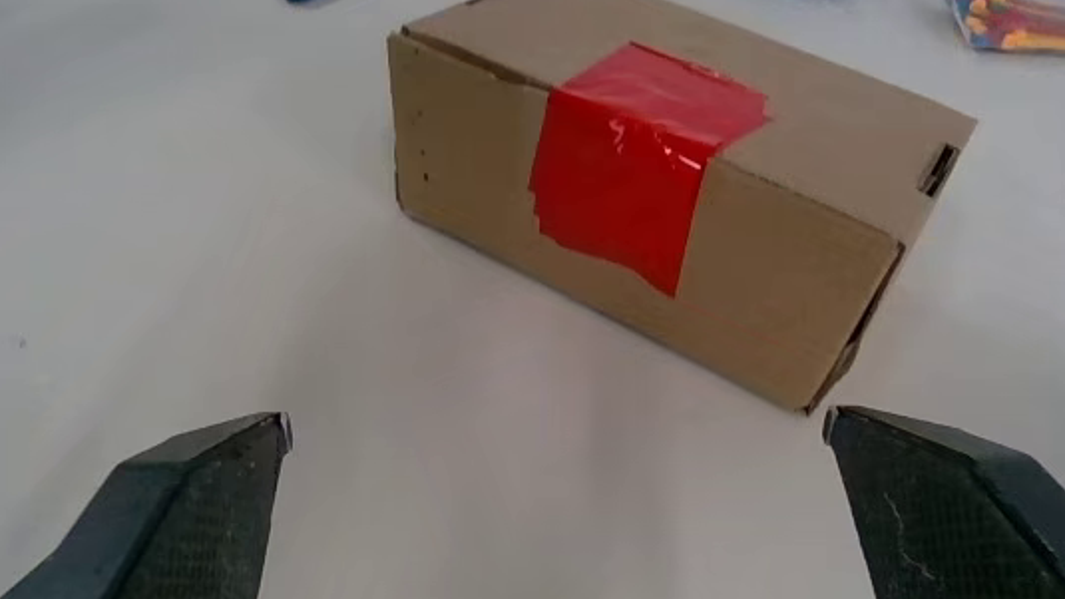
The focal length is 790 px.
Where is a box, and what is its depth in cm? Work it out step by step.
Position in the image: (701, 217)
Edges: (411, 23), (896, 272)
Span in pixels = sqrt((896 - 411)**2 + (272 - 23)**2) = 545 px
Actual span ~ 14.9 cm
Distance = focal length * actual span / span in pixels = 790 * 14.9 / 545 = 21.6 cm
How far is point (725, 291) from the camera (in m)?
0.215
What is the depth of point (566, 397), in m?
0.227
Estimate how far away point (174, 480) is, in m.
0.072
